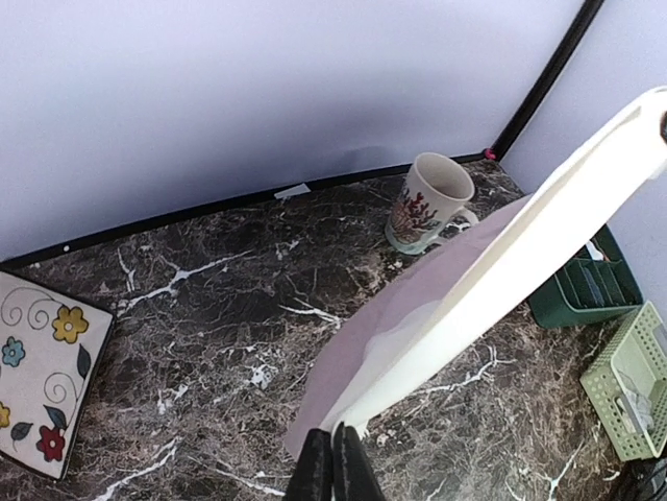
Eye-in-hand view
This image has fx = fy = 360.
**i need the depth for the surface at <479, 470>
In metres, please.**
That's 0.368 m.

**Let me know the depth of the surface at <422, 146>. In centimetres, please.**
That's 68.8 cm.

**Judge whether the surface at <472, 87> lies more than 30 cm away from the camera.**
yes

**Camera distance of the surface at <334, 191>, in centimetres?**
Its depth is about 58.8 cm.

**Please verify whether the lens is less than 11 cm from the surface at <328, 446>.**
yes

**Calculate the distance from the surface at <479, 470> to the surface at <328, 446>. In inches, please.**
Estimated: 16.4 in.

